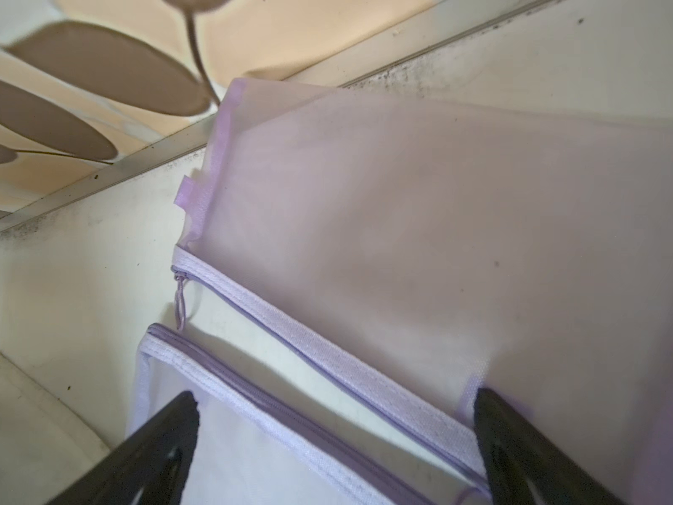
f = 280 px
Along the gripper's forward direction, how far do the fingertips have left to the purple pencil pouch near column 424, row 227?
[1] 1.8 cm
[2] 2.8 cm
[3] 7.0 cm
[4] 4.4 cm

4

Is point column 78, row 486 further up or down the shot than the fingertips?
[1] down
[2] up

1

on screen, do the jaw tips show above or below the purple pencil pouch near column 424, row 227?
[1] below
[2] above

1

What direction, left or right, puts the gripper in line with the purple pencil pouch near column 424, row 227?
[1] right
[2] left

1

